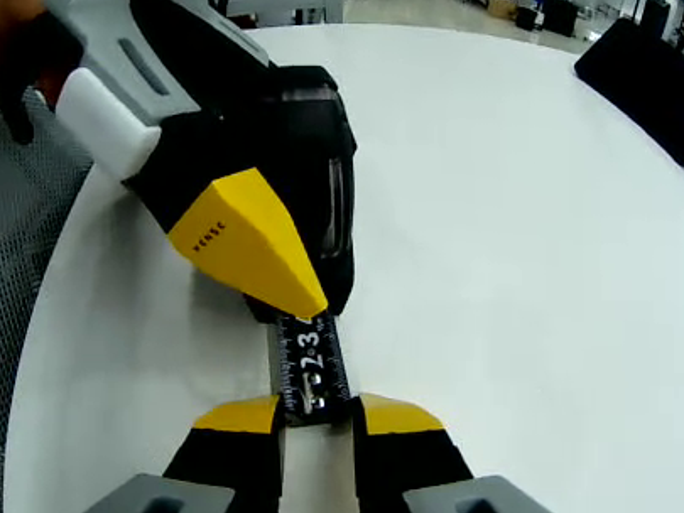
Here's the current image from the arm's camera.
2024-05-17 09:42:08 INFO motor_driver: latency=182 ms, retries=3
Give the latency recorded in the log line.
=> 182 ms
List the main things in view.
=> tape measure, grippers, white table, mesh chair
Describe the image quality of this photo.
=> The photo is somewhat soft and grainy, with the pale tabletop looking bright and washed out.
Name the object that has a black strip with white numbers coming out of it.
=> It is a tape measure.
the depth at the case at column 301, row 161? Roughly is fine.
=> Around 4 inches.
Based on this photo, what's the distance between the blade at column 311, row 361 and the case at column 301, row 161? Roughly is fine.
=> Around 3 inches.
